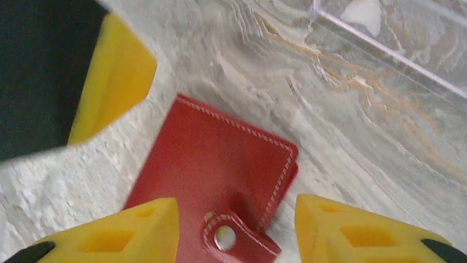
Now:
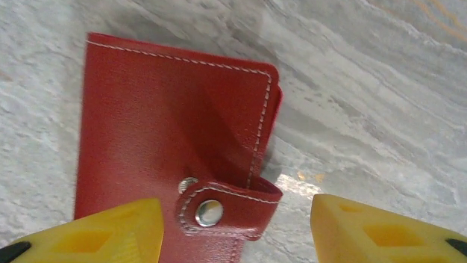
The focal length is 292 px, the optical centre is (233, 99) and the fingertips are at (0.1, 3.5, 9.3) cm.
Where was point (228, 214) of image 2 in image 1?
[238, 247]
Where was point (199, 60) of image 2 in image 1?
[247, 128]
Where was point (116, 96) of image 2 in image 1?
[182, 139]
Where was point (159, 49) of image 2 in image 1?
[222, 114]
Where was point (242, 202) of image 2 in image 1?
[250, 240]
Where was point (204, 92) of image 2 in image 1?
[242, 151]
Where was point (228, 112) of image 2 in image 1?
[255, 170]
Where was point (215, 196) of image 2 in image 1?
[233, 226]
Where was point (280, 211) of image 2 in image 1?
out of view
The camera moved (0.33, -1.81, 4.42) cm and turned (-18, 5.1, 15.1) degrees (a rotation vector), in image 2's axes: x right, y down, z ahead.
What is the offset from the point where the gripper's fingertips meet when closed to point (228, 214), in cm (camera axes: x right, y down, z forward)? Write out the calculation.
Match in image 1: (238, 247)
Lens distortion: small
Corrected for the turn = (238, 247) rotated by (18, -5.1, -15.1) degrees = (236, 143)
Parallax in y = 143 - 214 = -71 px
Pixels from centre = 143 - 99 = 44 px
Depth = (focal length * move down - pixels from centre * move ahead) / parallax = (292 * (-1.81) - 44 * 4.42) / (-71) = (-528.52 - 194.48) / (-71) = -723 / (-71) = 10.2 cm
Right of the camera = (x - centre x) * depth / focal length = (228 - 233) * 10.2 / 292 = -0.2 cm
Down from the camera = (y - centre y) * depth / focal length = (214 - 99) * 10.2 / 292 = 4.0 cm
From the fingertips = (right, down, depth) - fingertips = (-0.2, 4.0, 10.2) - (0.1, 3.5, 9.3) = (-0.3, 0.5, 0.9) cm
Would the fingertips close on that exact spot? maybe
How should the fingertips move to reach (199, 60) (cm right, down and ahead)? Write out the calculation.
Match in image 1: (247, 128)
Lens distortion: small
Corrected for the turn = (247, 128) rotated by (18, -5.1, -15.1) degrees = (216, 35)
Parallax in y = 35 - 60 = -25 px
Pixels from centre = 35 - 99 = -64 px
Depth = (focal length * move down - pixels from centre * move ahead) / parallax = (292 * (-1.81) - (-64) * 4.42) / (-25) = (-528.52 - (-282.88)) / (-25) = -245.64 / (-25) = 9.8 cm
Right of the camera = (x - centre x) * depth / focal length = (199 - 233) * 9.8 / 292 = -1.1 cm
Down from the camera = (y - centre y) * depth / focal length = (60 - 99) * 9.8 / 292 = -1.3 cm
From the fingertips = (right, down, depth) - fingertips = (-1.1, -1.3, 9.8) - (0.1, 3.5, 9.3) = (-1.2, -4.8, 0.5) cm
Would the fingertips close on that exact spot? no
